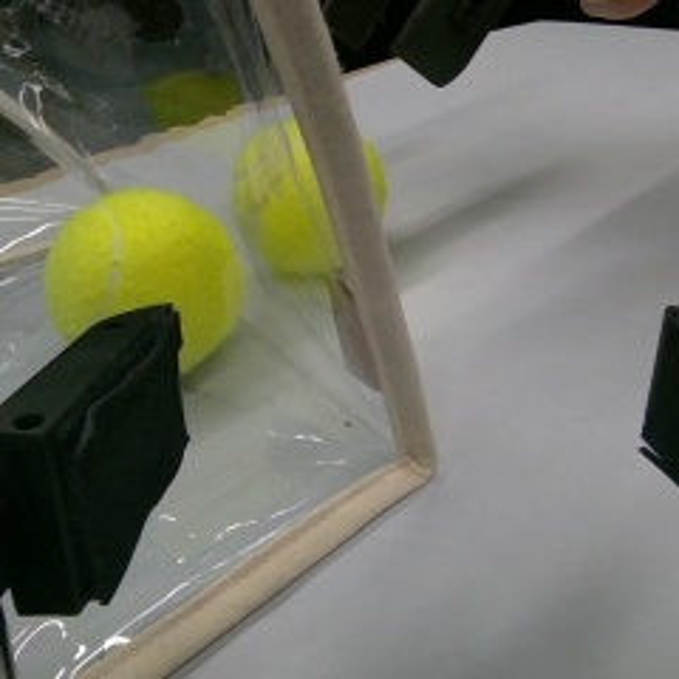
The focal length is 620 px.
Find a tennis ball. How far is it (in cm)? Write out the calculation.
Pixel: (142, 253)
Endpoints: (53, 246), (240, 300)
Size in the image = sqrt((240 - 53)^2 + (300 - 246)^2) = 195 px
True size ≈ 6.2 cm
Distance from the camera = focal length * true size / size in the image = 620 * 6.2 / 195 = 19.7 cm
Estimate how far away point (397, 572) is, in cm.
15.8
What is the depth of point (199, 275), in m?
0.202
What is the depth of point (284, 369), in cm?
22.9
